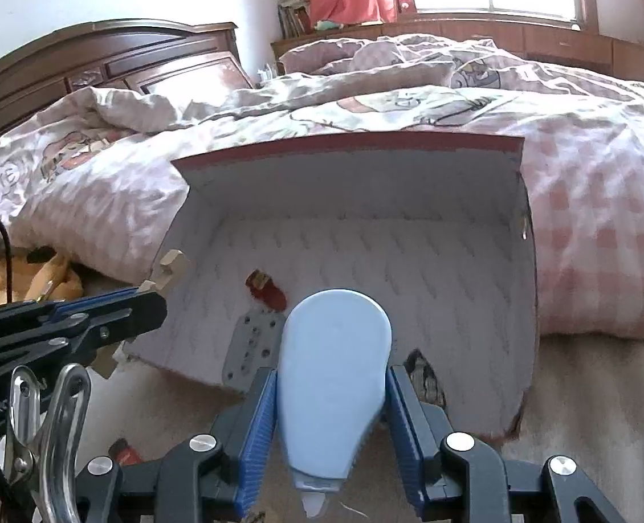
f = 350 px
- Compare the depth of the grey metal plate @ (251, 346) and the light blue correction-tape dispenser @ (334, 377). Which is farther?
- The grey metal plate
- 500 millimetres — is pixel (63, 103) closer than that to the camera? Yes or no?
- No
- need distance the open cardboard box @ (357, 178) to the light blue correction-tape dispenser @ (334, 377)
A rough figure will do. Write numbers in words.
- One hundred seventy-six millimetres
- Quick one: the small red toy @ (267, 289) or pixel (190, 503), which is farther out from the camera?
- The small red toy @ (267, 289)
- Quick sanity check: the open cardboard box @ (357, 178) more than 400 millimetres out from the camera? Yes or no?
- No
- Kindly provide the distance between the grey metal plate @ (251, 346) and the small red toy @ (267, 289). A rough figure will do. Write numbers in words.
- Forty-six millimetres
